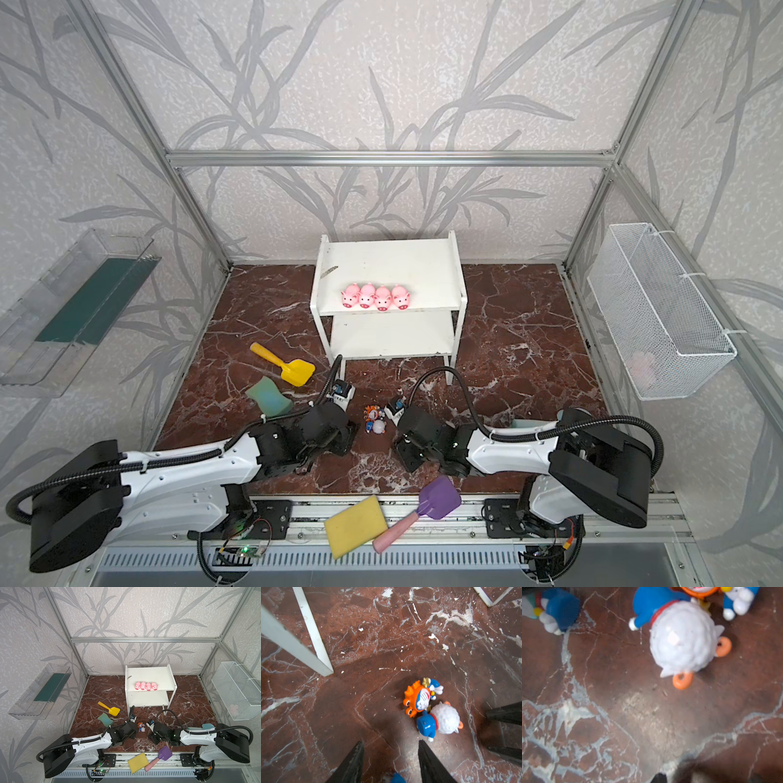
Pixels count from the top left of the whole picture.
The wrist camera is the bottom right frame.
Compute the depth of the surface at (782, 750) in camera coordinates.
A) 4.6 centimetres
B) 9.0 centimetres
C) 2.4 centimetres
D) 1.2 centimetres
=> B)
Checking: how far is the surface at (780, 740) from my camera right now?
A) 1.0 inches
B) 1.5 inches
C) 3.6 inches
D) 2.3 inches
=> C)
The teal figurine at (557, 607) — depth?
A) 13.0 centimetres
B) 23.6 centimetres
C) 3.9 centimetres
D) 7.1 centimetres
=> A)
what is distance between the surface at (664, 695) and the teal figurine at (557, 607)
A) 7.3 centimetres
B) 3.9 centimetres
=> A)
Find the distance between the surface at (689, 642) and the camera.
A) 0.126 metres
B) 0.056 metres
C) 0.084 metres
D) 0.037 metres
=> C)
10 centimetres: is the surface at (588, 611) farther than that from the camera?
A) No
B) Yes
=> B)
